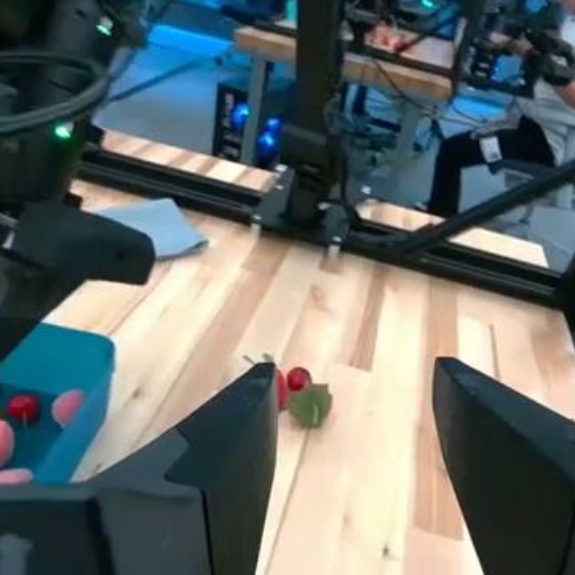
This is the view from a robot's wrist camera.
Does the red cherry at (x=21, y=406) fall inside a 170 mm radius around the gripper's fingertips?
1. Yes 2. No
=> 2
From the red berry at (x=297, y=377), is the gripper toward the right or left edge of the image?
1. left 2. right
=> 2
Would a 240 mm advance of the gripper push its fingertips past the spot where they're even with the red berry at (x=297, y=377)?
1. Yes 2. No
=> 2
